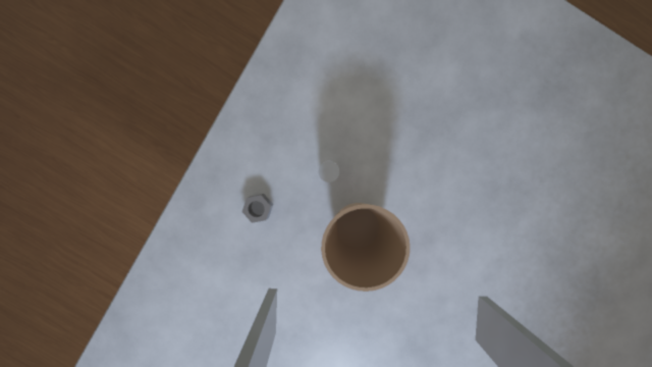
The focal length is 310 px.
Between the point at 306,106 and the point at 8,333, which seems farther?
the point at 8,333

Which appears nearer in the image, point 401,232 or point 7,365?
point 401,232

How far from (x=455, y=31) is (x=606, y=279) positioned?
29.6 centimetres

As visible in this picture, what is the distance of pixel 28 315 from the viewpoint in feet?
3.40

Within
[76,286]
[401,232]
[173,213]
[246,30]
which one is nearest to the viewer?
[401,232]

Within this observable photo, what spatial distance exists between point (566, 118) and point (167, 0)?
3.496ft

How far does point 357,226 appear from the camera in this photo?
0.32 m

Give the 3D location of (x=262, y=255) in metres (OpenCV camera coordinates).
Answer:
(-0.066, 0.075, 0.329)

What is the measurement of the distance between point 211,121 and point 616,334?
0.98 meters

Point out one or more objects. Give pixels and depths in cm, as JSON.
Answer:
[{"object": "cup", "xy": [365, 247], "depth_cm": 32.0}, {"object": "nut", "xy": [253, 215], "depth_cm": 31.5}, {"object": "cap", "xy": [328, 171], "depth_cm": 28.8}]

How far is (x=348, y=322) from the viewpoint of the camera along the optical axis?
0.33 m

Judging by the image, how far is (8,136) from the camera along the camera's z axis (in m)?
0.99

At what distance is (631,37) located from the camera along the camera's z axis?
92.1cm

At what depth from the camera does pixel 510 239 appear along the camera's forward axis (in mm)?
322

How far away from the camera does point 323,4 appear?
1.004 feet

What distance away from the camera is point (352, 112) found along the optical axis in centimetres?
31.4

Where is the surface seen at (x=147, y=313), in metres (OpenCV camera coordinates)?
(-0.191, 0.139, 0.337)

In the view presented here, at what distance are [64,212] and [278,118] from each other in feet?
3.46
